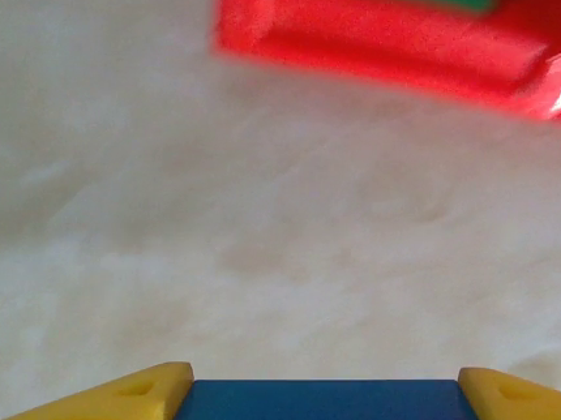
the point at (415, 257) z distance from camera (cm):
19.1
the point at (43, 232) distance from lens (cm):
18.0
range to the point at (193, 142) (cm):
18.8
farther from camera (the point at (116, 146) vs the point at (519, 60)):
point at (116, 146)
measured depth of the point at (205, 204) (cm):
18.6
lens-to-point at (341, 290) distance (cm):
18.7
measured distance the point at (519, 60) to the point at (205, 204) (cm):
11.7
